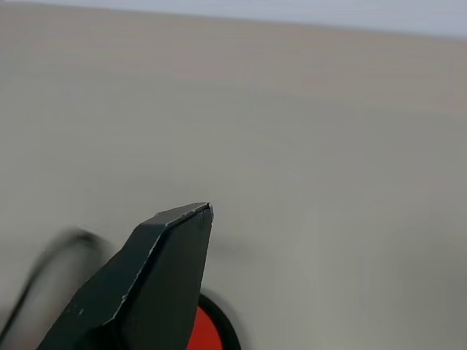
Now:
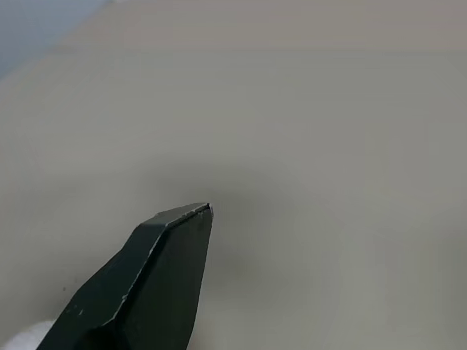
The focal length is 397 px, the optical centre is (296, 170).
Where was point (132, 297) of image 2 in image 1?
on the gripper
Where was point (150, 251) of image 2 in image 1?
on the gripper
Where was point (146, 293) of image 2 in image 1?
on the gripper
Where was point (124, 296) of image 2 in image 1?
on the gripper
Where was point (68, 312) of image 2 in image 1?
on the gripper
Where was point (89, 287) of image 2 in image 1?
on the gripper
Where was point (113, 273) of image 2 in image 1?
on the gripper
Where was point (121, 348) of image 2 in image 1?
on the gripper
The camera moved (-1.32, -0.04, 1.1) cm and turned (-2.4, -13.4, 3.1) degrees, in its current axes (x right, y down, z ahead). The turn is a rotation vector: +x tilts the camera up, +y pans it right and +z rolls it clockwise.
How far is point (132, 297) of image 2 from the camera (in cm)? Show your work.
Match in image 1: it moves with the camera, so can't triangulate
Depth ≈ 6.2 cm
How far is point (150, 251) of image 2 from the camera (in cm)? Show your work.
Match in image 1: it moves with the camera, so can't triangulate
Depth ≈ 7.0 cm
